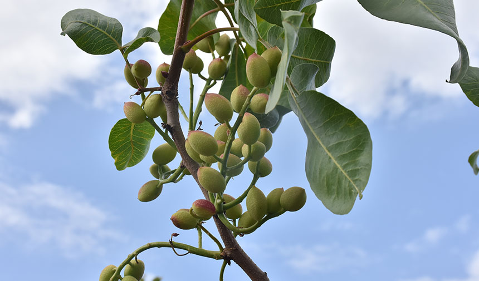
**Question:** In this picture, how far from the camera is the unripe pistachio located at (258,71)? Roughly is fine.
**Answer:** I'd say 44 centimetres.

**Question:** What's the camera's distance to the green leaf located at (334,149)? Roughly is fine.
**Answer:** 43 centimetres, roughly.

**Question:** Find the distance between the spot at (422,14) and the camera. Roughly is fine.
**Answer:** Estimated at 42 centimetres.

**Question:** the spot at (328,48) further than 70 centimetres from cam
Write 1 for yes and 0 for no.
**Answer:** 0

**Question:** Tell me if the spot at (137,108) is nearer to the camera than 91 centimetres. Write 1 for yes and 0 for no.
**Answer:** 1

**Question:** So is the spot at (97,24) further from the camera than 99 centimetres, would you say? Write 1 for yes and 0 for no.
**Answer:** 0

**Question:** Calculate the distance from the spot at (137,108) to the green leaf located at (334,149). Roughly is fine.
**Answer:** About 16 centimetres apart.

